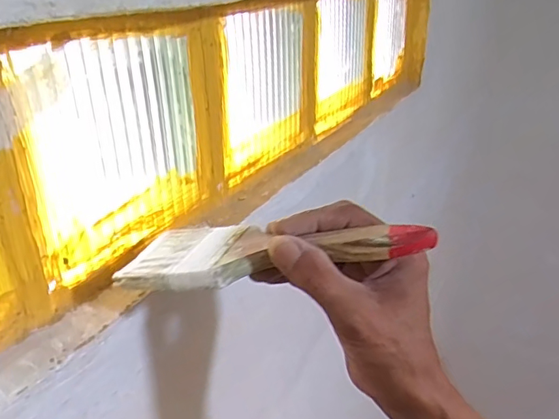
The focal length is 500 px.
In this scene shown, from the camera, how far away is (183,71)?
0.388 m

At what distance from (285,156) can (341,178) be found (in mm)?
123

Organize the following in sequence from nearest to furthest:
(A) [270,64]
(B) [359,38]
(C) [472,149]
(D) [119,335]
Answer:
1. (D) [119,335]
2. (A) [270,64]
3. (B) [359,38]
4. (C) [472,149]

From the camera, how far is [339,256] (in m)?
0.282

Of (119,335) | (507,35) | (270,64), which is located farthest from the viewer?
(507,35)

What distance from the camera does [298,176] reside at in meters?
0.539

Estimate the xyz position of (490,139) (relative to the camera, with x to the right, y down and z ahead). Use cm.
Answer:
(39.3, -13.1, 93.9)

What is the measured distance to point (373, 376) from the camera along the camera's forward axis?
0.288 metres

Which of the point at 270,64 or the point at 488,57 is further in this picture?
the point at 488,57

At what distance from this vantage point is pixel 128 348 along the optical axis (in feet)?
1.136

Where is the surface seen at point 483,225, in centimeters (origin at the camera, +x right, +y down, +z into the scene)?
(43.9, 3.4, 108.4)

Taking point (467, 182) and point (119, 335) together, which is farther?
point (467, 182)

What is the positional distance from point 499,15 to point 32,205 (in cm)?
78.8

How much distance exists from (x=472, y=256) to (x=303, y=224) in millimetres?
1015

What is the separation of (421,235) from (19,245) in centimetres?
23.0

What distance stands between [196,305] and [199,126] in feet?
0.484

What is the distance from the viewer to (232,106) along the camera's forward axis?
1.497 ft

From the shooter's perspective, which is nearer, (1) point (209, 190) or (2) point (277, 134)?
(1) point (209, 190)

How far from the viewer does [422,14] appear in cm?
87.4

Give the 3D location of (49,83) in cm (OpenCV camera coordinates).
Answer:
(-13.3, -7.3, 29.0)

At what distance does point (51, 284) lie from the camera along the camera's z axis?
0.321 m

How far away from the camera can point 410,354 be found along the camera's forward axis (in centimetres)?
27.9

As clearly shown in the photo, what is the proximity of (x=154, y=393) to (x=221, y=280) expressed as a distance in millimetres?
160
